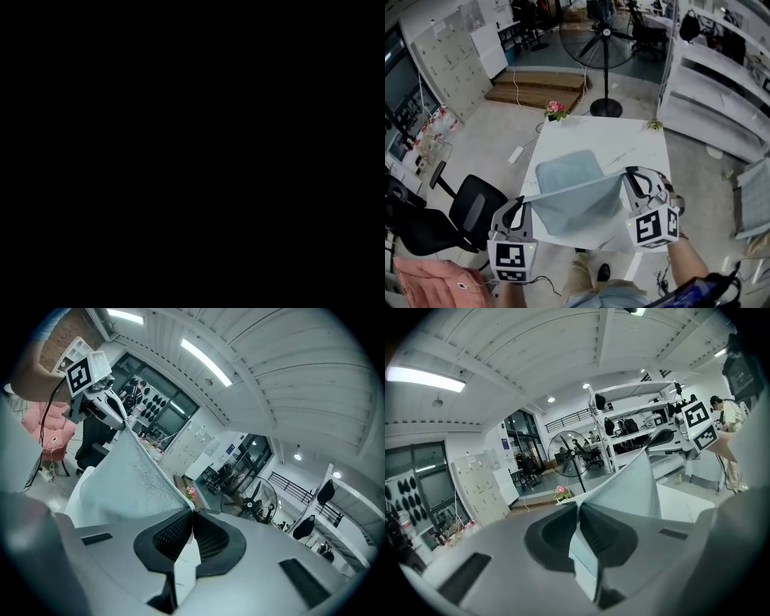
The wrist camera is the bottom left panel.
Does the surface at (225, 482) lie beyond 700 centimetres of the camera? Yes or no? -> no
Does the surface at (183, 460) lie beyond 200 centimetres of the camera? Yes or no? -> yes
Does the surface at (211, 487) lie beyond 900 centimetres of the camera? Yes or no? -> no
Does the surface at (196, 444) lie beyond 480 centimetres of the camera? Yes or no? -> no
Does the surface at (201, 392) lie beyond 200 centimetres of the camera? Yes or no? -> yes
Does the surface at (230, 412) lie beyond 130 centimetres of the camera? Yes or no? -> yes
